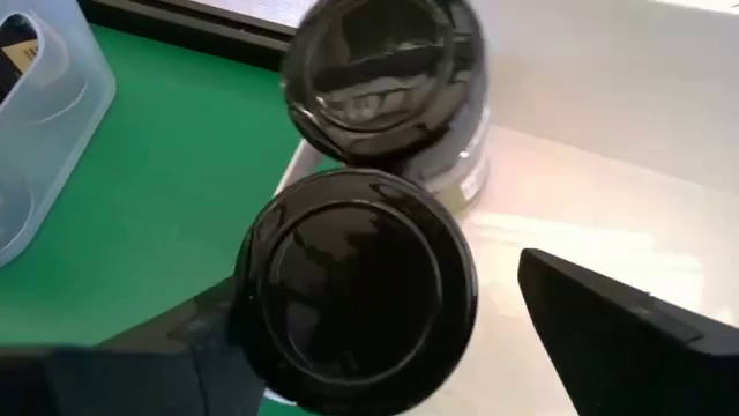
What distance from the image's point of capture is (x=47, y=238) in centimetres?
18.1

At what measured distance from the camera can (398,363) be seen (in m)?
0.074

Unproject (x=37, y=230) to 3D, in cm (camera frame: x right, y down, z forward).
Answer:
(-16.3, 1.2, 18.2)

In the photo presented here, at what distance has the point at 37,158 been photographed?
17.1 cm

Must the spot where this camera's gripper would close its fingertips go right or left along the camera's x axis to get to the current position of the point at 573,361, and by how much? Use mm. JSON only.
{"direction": "right", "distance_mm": 35}

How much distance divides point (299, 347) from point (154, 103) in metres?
0.204

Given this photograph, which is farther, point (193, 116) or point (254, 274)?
point (193, 116)

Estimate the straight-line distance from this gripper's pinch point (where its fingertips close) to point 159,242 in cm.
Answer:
14.1

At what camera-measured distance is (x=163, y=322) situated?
0.214 ft

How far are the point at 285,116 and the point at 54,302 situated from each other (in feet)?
0.486

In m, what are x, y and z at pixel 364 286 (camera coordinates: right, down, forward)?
(-0.001, 0.016, 0.077)

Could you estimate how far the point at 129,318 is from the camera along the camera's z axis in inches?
6.78

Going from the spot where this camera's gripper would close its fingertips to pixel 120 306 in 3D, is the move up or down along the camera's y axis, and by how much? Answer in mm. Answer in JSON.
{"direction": "down", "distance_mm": 28}

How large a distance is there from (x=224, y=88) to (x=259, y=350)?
0.647 ft

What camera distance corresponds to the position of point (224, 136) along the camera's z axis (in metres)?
0.217

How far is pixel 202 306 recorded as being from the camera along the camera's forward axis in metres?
0.071

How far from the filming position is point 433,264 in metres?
0.077

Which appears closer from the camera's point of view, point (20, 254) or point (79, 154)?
point (20, 254)

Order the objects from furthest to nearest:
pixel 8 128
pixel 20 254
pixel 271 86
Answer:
pixel 271 86, pixel 20 254, pixel 8 128

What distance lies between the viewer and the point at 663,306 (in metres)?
0.070

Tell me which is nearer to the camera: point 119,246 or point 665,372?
point 665,372

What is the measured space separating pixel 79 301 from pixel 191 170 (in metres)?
0.081

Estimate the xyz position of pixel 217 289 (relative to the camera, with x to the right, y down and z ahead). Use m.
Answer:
(-0.033, 0.018, 0.080)

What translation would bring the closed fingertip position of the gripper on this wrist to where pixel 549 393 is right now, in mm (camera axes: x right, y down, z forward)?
(68, 63, 54)

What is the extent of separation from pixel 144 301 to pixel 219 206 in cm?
5.7

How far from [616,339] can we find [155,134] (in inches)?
9.04

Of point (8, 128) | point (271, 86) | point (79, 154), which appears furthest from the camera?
point (271, 86)
